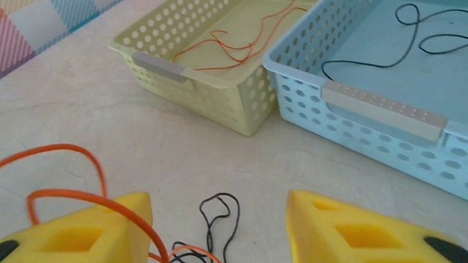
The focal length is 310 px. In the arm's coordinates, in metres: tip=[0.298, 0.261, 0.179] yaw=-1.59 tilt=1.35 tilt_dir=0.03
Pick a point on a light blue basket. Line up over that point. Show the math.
Light blue basket: at (400, 115)
Spot straight below the gripper: below the picture
Offset right in the picture ≈ 0.103 m
Offset up in the picture ≈ 0.092 m
Picture right, in the arm's axes = (cos(yaw), sin(yaw)) = (cos(-1.59), sin(-1.59)) = (-0.019, -1.000)
Picture up, in the arm's axes = (-sin(yaw), cos(yaw)) = (1.000, -0.019)
Move = offset right × picture right + offset up × picture up = 0.103 × (-0.019, -1.000) + 0.092 × (1.000, -0.019) = (0.090, -0.105) m
Target = tip + move = (0.298, 0.261) + (0.090, -0.105) = (0.388, 0.156) m
Distance to move = √(0.090² + (-0.105)²) = 0.138 m
Lined up before the move (within 0.02 m)? 0.138 ≥ 0.02, so no
